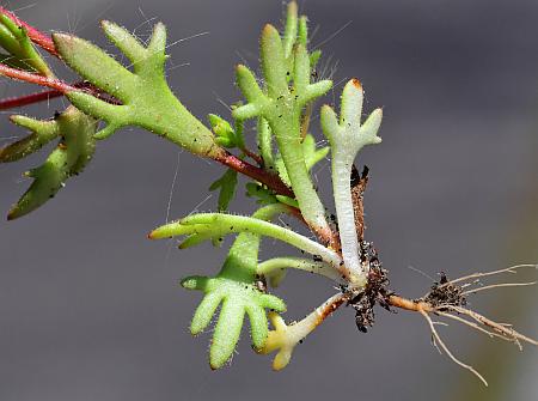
The true length of the fleshy green leaf at (285,107), not its pixel size, is 12 millimeters.
To fit around the fleshy green leaf at (285,107), the fingers should spread 6 millimeters.
In this image, the depth of the thin root at (481,328) is roughly 66 millimeters.
The straight-line distance between the fleshy green leaf at (285,107) and the thin root at (481,328) is 17 millimeters.
